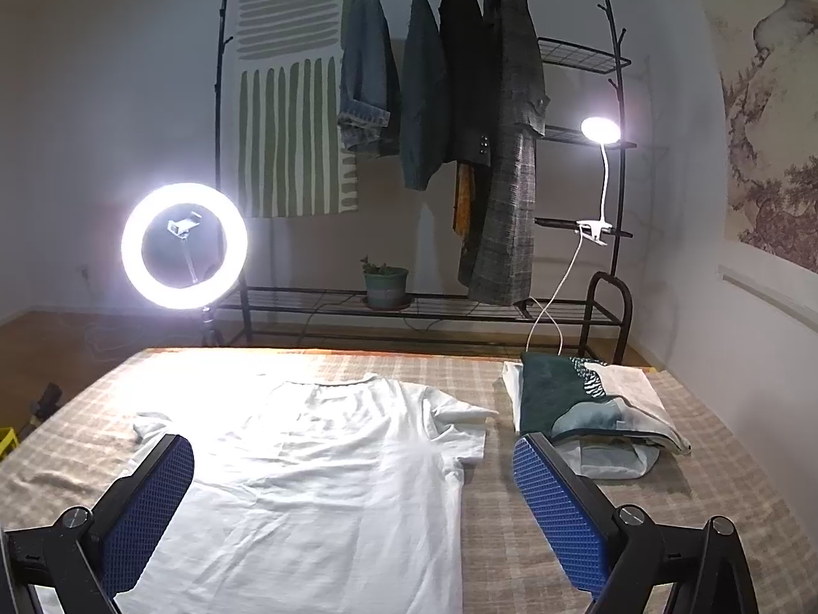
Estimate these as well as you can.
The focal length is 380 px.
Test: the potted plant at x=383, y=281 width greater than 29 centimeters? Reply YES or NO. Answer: NO.
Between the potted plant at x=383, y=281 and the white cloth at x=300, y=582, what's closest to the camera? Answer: The white cloth is closest.
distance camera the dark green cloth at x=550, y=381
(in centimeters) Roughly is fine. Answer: Depth: 50 centimeters.
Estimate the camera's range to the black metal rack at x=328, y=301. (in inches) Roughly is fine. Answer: I'd say 54 inches.
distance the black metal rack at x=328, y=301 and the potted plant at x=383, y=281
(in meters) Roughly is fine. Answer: roughly 0.24 meters
